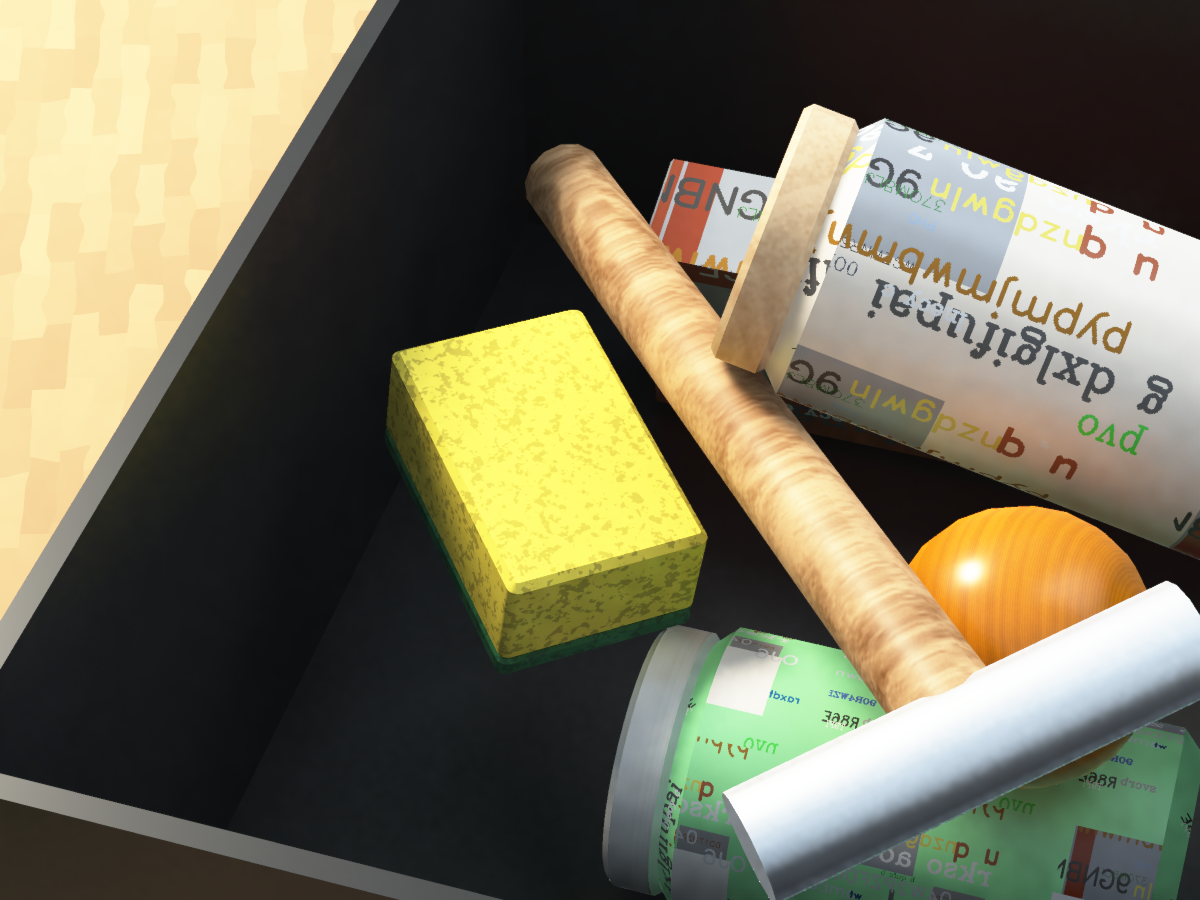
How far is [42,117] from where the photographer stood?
1.018m

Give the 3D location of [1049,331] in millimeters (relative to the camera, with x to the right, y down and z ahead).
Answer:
(109, -29, 682)

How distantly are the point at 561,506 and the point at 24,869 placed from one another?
0.183 meters

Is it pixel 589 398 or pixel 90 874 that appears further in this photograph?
pixel 589 398

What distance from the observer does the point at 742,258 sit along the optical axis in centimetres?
83.0

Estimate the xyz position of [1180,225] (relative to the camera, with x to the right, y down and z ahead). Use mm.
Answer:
(184, -71, 890)

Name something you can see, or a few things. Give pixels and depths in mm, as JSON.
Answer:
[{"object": "jar", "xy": [979, 321], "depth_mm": 683}, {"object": "hammer", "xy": [860, 591], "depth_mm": 651}]

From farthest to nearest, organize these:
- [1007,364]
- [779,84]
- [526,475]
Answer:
1. [779,84]
2. [526,475]
3. [1007,364]

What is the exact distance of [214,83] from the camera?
1.032 metres

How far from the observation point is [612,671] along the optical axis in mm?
828

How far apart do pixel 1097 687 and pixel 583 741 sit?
0.758ft

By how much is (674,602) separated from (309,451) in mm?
119

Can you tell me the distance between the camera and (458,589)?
74.7 centimetres

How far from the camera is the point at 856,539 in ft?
2.181

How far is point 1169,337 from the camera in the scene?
68.2cm

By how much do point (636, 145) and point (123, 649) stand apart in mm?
321

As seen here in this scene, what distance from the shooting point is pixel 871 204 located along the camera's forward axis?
0.686m

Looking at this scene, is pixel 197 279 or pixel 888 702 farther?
pixel 197 279
